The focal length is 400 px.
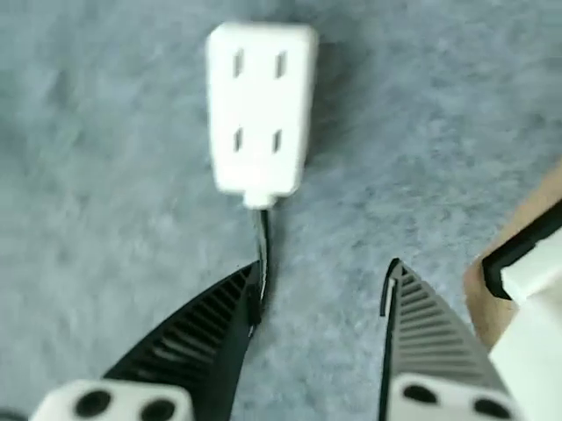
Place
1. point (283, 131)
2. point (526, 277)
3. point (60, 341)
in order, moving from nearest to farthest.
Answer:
point (283, 131) < point (526, 277) < point (60, 341)

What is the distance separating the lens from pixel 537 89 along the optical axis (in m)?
0.123

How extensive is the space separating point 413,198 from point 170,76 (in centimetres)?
9.4

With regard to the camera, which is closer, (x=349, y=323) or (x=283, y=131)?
(x=283, y=131)

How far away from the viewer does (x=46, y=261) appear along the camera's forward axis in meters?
0.170

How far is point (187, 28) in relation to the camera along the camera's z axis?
127 millimetres

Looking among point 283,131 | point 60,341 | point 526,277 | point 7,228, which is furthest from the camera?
point 60,341

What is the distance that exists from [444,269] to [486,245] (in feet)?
0.057

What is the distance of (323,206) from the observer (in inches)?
5.76

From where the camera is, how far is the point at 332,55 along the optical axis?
0.126m

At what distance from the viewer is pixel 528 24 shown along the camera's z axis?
0.382 feet

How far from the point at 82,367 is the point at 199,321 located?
129 millimetres

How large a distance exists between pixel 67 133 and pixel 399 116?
118 mm

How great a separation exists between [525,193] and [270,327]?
11.1cm

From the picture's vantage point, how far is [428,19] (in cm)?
11.9

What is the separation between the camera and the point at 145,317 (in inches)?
6.96

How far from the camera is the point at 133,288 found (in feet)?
0.562

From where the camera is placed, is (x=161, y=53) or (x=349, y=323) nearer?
(x=161, y=53)

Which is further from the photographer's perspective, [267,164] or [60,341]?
[60,341]

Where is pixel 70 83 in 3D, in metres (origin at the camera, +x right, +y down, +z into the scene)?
(-0.073, -0.044, 0.138)

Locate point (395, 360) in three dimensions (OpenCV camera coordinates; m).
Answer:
(0.024, 0.032, 0.084)

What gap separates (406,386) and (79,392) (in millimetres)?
60

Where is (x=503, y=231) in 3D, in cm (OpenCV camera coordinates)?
(7.9, 0.8, 14.2)
